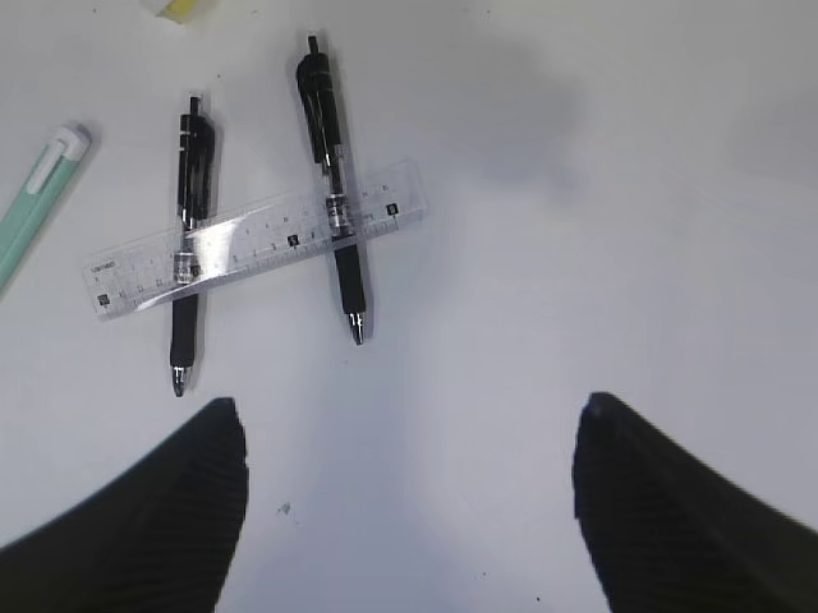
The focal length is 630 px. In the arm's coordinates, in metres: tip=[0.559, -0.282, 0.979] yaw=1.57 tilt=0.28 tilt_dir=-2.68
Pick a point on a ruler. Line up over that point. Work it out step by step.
Ruler: pixel (256, 236)
Going straight down, the gripper lands at: (446, 267)
Gap right in the picture ≈ -0.092 m
Gap up in the picture ≈ 0.016 m
Picture right, in the arm's axes = (cos(yaw), sin(yaw)) = (cos(1.57), sin(1.57)) = (0.001, 1.000)
Picture up, in the arm's axes = (-sin(yaw), cos(yaw)) = (-1.000, 0.001)
Move = gap right * picture right + gap up * picture up = -0.092 * (0.001, 1.000) + 0.016 * (-1.000, 0.001) = (-0.016, -0.092) m
Goal = tip + move = (0.559, -0.282) + (-0.016, -0.092) = (0.543, -0.374) m
Distance to move = sqrt((-0.016)^2 + (-0.092)^2) = 0.093 m
Lined up before the move (within 0.02 m)? 0.093 >= 0.02, so no
